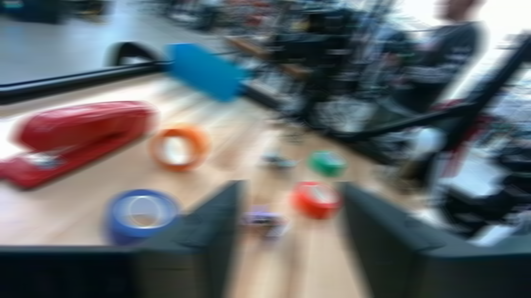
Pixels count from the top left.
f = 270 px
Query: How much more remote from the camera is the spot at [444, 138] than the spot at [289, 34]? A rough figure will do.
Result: approx. 14 cm
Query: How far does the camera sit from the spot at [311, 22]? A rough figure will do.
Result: approx. 56 cm
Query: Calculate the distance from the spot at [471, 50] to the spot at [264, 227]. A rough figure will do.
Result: approx. 167 cm
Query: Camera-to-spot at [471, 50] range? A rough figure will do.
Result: approx. 142 cm
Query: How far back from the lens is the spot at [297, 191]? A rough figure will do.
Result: approx. 43 cm
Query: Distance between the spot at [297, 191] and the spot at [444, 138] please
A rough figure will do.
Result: approx. 51 cm
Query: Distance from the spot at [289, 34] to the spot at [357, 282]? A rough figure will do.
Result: approx. 48 cm
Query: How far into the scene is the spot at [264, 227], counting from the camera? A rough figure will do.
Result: approx. 33 cm
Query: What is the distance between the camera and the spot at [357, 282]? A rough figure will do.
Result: approx. 33 cm
